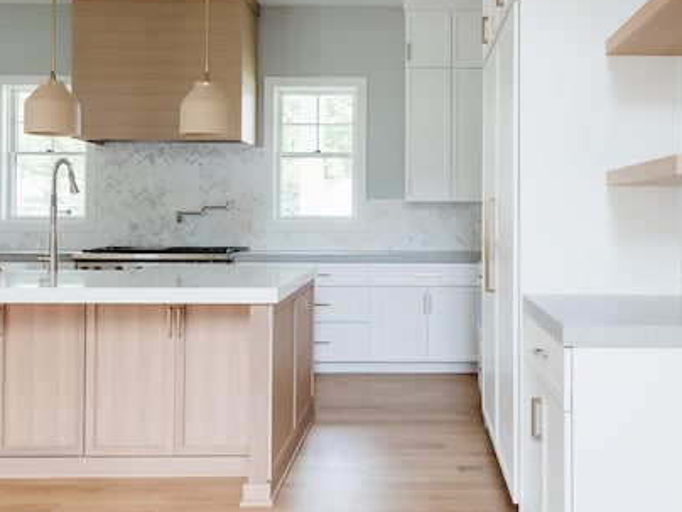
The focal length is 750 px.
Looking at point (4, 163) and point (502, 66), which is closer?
point (502, 66)

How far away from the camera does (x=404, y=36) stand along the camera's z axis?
5.65m

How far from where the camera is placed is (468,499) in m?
2.95

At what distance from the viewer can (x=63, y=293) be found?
9.67 ft

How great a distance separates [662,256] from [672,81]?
1.97 feet

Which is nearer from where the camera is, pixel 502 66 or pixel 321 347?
pixel 502 66

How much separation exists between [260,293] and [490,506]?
119 cm

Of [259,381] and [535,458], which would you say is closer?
[535,458]

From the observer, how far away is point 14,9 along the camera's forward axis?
19.0 ft

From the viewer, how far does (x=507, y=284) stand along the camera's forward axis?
2.80 meters

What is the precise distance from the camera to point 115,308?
3172 millimetres

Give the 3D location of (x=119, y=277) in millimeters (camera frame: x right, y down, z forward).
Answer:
(-950, 92, 3290)

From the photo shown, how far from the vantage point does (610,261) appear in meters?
2.57

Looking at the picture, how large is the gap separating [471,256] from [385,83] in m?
1.47

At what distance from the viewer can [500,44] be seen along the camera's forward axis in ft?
9.66

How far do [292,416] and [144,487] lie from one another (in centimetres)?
72

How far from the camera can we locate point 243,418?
318 centimetres

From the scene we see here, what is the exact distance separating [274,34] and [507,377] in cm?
373

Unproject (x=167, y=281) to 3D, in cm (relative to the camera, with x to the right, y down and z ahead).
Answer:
(-72, 10, 317)

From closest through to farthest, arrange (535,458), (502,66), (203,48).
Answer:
(535,458), (502,66), (203,48)

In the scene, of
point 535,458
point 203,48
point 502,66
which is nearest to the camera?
point 535,458

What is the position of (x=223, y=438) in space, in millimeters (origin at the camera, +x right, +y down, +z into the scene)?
(-485, 756, 3189)

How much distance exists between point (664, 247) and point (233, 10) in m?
3.60
